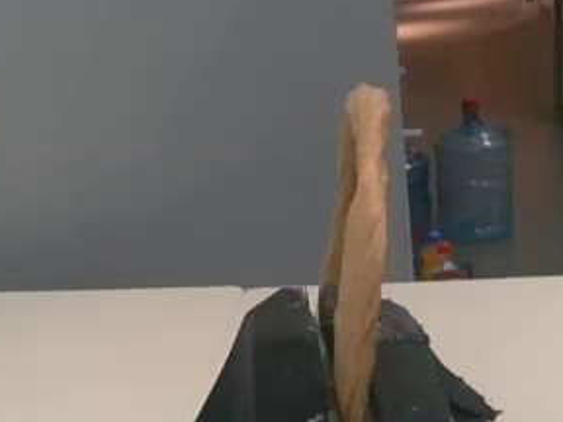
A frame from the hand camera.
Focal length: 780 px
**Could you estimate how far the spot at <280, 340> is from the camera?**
Roughly 76 mm

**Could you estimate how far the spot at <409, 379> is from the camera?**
Roughly 71 mm

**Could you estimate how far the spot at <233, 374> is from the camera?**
Roughly 73 mm

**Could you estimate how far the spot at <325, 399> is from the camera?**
Roughly 69 mm

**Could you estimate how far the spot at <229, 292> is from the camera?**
Roughly 688 mm

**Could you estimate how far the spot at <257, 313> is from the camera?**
Roughly 81 mm

